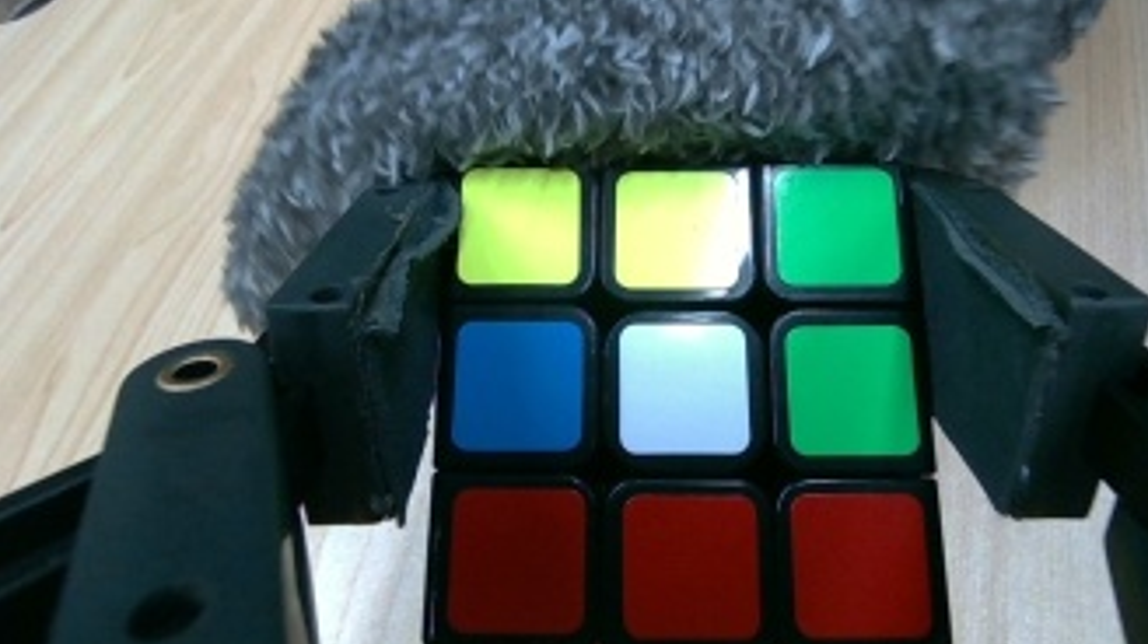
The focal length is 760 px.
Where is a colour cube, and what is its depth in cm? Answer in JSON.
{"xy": [687, 488], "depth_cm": 8.4}
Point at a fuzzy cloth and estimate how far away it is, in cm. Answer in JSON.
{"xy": [831, 22], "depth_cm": 9.0}
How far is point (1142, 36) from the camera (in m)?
0.23
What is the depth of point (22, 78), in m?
0.32
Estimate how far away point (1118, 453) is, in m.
0.07
